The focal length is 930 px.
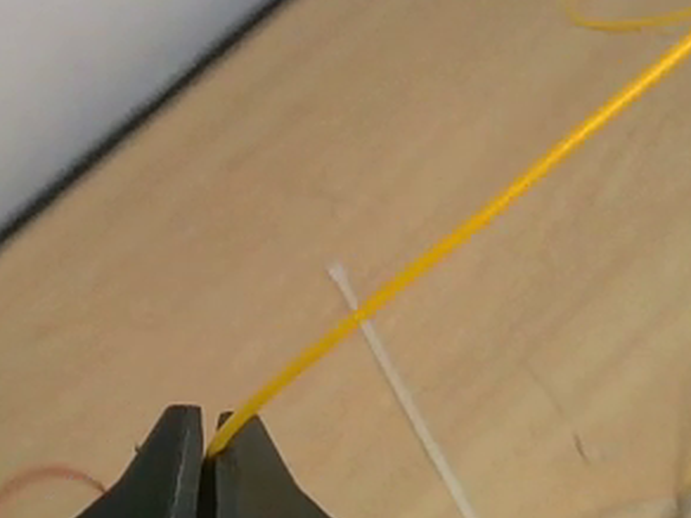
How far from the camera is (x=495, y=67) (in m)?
0.547

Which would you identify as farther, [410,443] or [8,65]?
[8,65]

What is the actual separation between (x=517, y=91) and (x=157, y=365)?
0.247 meters

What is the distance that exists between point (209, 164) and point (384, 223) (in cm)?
11.7

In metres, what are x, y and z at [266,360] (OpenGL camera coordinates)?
(-0.040, -0.051, -0.460)

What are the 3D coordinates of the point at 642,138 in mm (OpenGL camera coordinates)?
(147, 60, -499)

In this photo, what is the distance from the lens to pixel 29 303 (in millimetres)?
507

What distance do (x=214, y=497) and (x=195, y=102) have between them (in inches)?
19.65

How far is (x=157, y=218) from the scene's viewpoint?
528 millimetres

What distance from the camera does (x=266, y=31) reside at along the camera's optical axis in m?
0.604

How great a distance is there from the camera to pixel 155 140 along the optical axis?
56.5 cm

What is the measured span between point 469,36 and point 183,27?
18.6 centimetres

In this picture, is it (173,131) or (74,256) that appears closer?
(74,256)

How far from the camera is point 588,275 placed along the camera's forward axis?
0.458 metres

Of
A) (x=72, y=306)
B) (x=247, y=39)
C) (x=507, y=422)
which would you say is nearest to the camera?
(x=507, y=422)

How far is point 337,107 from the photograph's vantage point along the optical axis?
0.552 m

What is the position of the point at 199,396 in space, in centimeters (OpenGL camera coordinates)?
(-7.3, -6.8, -45.4)

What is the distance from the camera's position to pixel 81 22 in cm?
55.5

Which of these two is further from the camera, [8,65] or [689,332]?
[8,65]

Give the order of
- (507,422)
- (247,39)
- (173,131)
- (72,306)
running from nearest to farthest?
1. (507,422)
2. (72,306)
3. (173,131)
4. (247,39)

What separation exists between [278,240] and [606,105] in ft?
0.577

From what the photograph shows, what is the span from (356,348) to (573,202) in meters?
0.132

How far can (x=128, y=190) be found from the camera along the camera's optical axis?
21.46 inches
